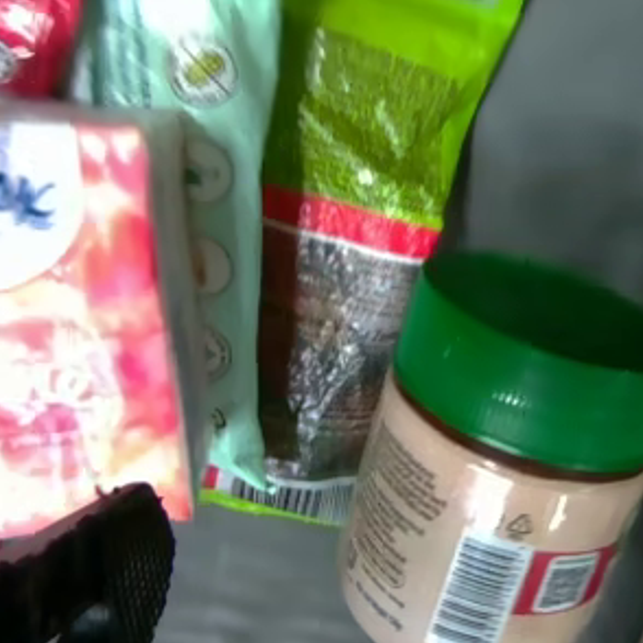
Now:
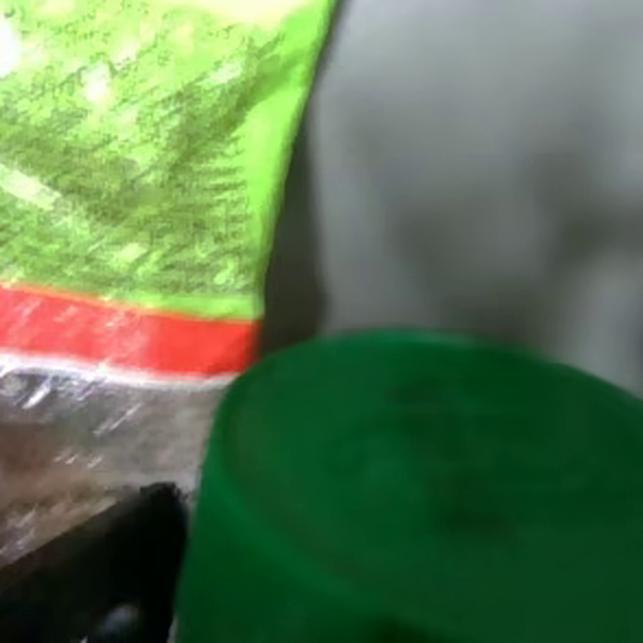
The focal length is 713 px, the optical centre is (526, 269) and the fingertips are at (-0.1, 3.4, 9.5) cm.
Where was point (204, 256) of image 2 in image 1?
[421, 194]
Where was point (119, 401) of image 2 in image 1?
[369, 265]
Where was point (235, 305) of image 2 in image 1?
[431, 221]
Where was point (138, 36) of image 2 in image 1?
[402, 82]
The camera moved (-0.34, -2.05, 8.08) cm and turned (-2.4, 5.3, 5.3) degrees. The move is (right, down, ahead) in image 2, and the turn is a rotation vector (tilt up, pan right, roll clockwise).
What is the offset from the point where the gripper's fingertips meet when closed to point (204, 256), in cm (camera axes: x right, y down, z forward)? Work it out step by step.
Match in image 1: (421, 194)
Lens distortion: small
Without the rotation = (421, 194) rotated by (2.4, -5.3, -5.3) degrees = (344, 175)
Disparity in x = 344 - 204 = 140 px
Pixels from centre = 344 - 526 = -182 px
Depth = (focal length * move right - pixels from centre * move ahead) / disparity = (713 * (-0.34) - (-182) * 8.08) / 140 = (-242.42 - (-1470.56)) / 140 = 1228.14 / 140 = 8.8 cm
Right of the camera = (x - centre x) * depth / focal length = (204 - 526) * 8.8 / 713 = -4.0 cm
Down from the camera = (y - centre y) * depth / focal length = (256 - 269) * 8.8 / 713 = -0.2 cm
From the fingertips = (right, down, depth) - fingertips = (-4.0, -0.2, 8.8) - (-0.1, 3.4, 9.5) = (-3.9, -3.6, -0.7) cm
Would closing now pinch that exact spot? no
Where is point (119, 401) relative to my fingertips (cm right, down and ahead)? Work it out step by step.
Match in image 1: (369, 265)
Lens distortion: small
Without the rotation = (369, 265) rotated by (2.4, -5.3, -5.3) degrees = (297, 253)
Disparity in x = 297 - 119 = 178 px
Pixels from centre = 297 - 526 = -229 px
Depth = (focal length * move right - pixels from centre * move ahead) / disparity = (713 * (-0.34) - (-229) * 8.08) / 178 = (-242.42 - (-1850.32)) / 178 = 1607.9 / 178 = 9.0 cm
Right of the camera = (x - centre x) * depth / focal length = (119 - 526) * 9.0 / 713 = -5.1 cm
Down from the camera = (y - centre y) * depth / focal length = (401 - 269) * 9.0 / 713 = 1.7 cm
From the fingertips = (right, down, depth) - fingertips = (-5.1, 1.7, 9.0) - (-0.1, 3.4, 9.5) = (-5.0, -1.7, -0.5) cm
Would closing now pinch that exact spot? no
